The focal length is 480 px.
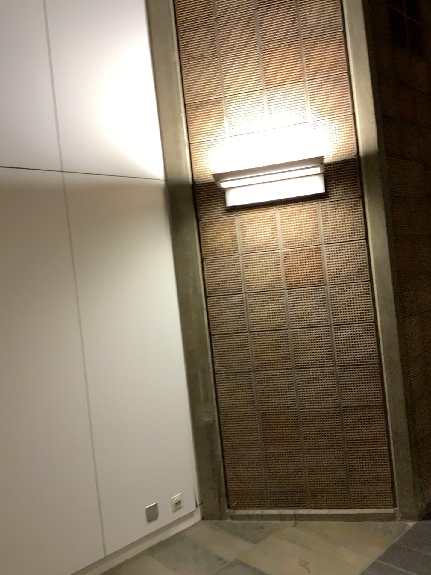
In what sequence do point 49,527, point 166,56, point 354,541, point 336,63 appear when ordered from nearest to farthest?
point 49,527 → point 354,541 → point 336,63 → point 166,56

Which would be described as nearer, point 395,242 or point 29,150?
point 29,150

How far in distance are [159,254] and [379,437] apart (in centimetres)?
177

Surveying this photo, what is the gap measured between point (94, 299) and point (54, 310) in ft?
0.82

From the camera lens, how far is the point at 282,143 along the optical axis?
299 centimetres

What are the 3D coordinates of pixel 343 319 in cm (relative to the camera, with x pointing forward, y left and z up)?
(294, -79, -23)

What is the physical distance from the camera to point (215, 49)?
3062 millimetres

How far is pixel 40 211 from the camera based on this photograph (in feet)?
8.34

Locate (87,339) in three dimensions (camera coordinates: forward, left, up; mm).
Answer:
(2682, 711, -324)

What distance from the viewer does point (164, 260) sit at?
306 centimetres

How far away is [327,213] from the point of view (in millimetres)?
2947

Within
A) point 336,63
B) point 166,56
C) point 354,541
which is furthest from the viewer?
point 166,56

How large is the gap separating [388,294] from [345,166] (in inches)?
32.0

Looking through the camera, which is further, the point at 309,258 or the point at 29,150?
the point at 309,258

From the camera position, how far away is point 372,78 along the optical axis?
2.87m

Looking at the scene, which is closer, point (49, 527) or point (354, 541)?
point (49, 527)

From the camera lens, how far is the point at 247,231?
3.06m

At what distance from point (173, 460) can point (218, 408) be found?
426mm

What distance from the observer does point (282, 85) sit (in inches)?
117

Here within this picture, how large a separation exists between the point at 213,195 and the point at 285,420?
4.94 ft

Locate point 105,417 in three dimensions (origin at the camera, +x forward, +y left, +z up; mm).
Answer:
(2721, 619, -776)

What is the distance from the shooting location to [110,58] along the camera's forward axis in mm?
2889

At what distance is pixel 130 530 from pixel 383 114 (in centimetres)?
297
